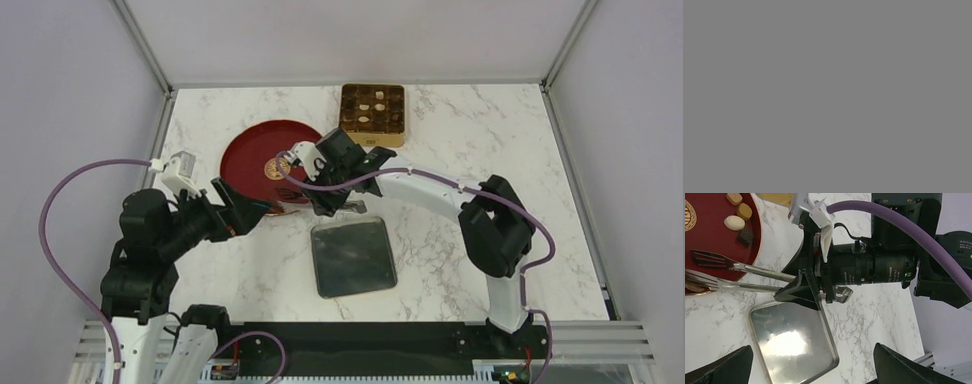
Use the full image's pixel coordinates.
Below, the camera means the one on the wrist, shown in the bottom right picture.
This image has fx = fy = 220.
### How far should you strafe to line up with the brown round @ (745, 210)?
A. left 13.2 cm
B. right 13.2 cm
A. left 13.2 cm

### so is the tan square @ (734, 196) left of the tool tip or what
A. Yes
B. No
A. Yes

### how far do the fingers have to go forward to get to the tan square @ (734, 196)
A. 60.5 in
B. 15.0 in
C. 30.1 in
B. 15.0 in

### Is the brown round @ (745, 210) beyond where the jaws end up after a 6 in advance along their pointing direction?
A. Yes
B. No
A. Yes

